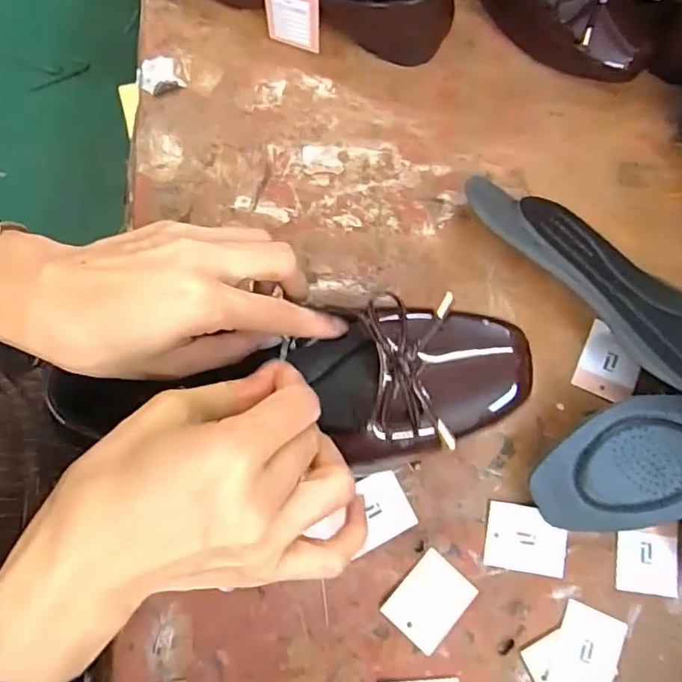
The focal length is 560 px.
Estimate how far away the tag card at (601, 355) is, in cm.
38.3
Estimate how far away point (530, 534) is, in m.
0.357
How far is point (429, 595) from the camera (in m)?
0.348
